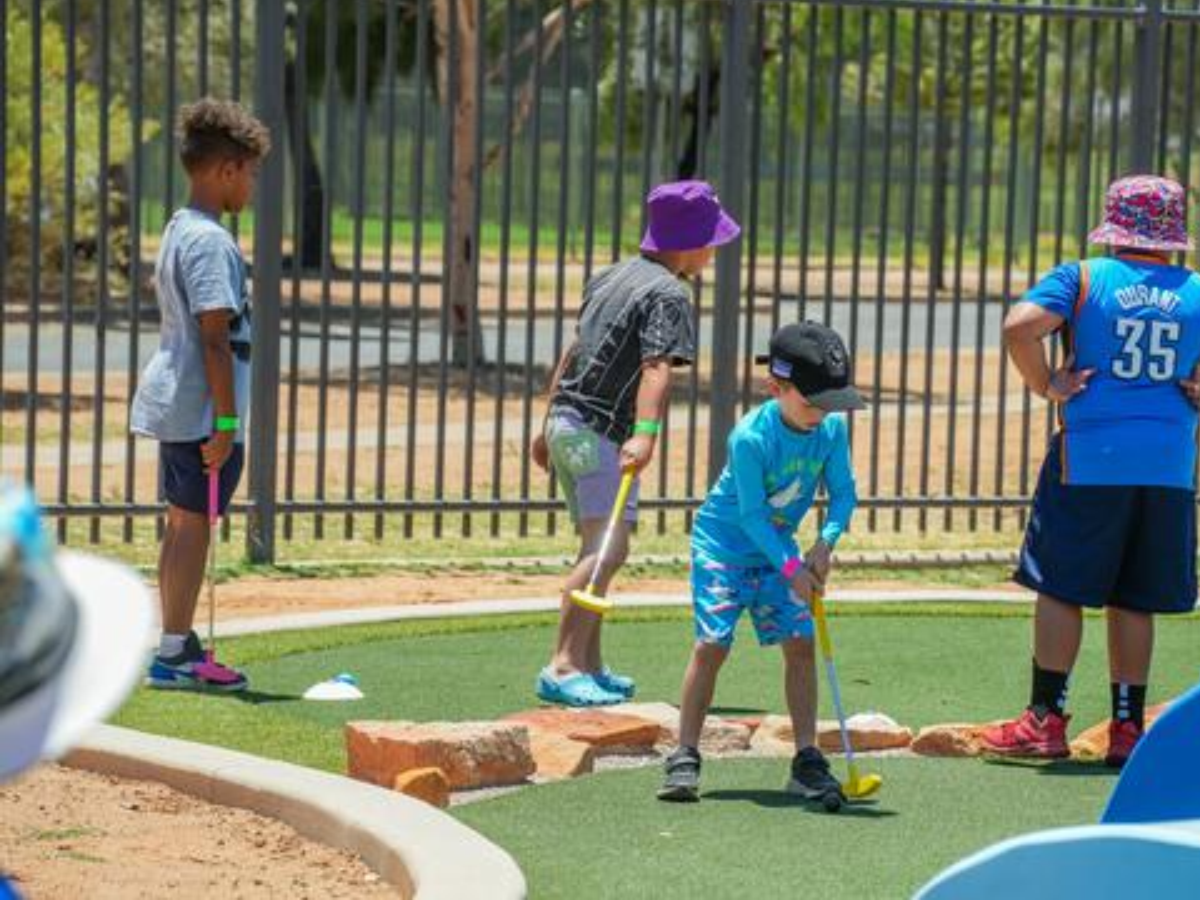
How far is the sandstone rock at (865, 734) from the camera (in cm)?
1527.3
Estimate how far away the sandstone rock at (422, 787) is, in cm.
1336.7
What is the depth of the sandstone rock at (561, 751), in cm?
1446.9
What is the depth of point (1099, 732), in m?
15.60
